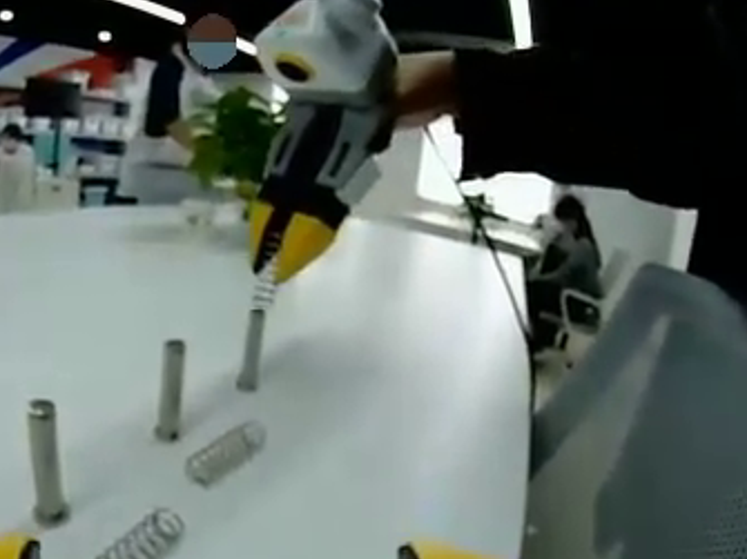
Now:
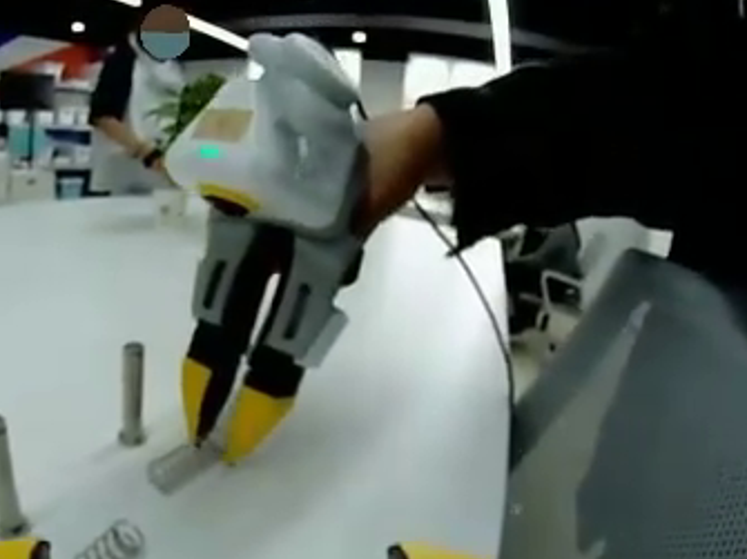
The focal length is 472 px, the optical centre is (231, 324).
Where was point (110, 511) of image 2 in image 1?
[150, 499]
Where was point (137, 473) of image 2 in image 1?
[175, 464]
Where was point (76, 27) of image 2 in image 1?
[103, 37]
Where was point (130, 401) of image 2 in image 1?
[168, 397]
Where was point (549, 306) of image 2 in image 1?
[568, 325]
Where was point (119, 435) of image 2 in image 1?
[155, 429]
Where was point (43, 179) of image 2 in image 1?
[67, 186]
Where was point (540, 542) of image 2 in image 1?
[559, 543]
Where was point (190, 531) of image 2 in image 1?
[227, 521]
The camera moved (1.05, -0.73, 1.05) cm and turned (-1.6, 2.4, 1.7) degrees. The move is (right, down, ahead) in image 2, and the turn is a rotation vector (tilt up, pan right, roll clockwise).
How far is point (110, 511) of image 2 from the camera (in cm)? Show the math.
In image 1: (150, 499)
Lens distortion: too large to triangulate
Estimated depth ≈ 20.4 cm
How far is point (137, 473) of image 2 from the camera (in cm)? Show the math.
In image 1: (175, 464)
Lens distortion: too large to triangulate
Estimated depth ≈ 23.4 cm
